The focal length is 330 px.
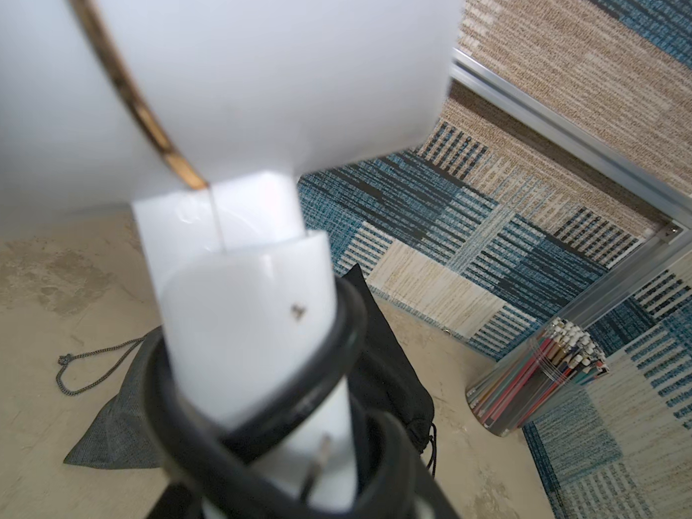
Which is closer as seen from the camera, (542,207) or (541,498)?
(541,498)

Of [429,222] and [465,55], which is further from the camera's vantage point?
[429,222]

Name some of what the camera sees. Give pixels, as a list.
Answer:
- black cord (278,416)

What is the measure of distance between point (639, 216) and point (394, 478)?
72.9 centimetres

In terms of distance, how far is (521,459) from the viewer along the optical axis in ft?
1.942

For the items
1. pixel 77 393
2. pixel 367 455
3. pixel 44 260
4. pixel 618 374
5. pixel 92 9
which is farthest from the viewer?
pixel 618 374

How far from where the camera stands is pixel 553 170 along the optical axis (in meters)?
0.585

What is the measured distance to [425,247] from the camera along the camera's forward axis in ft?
2.207

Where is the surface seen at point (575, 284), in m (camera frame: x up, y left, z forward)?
(-0.041, -0.419, 0.690)

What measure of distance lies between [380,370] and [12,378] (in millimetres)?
382

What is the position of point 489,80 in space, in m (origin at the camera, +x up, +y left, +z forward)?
(0.232, -0.194, 0.486)

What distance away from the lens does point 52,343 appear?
313 millimetres

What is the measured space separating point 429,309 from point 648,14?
0.518 m

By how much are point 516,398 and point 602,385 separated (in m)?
0.179

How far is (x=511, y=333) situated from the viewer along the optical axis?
2.489 ft

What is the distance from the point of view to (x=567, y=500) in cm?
59.0

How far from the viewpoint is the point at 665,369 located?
1.836 ft

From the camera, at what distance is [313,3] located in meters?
0.043
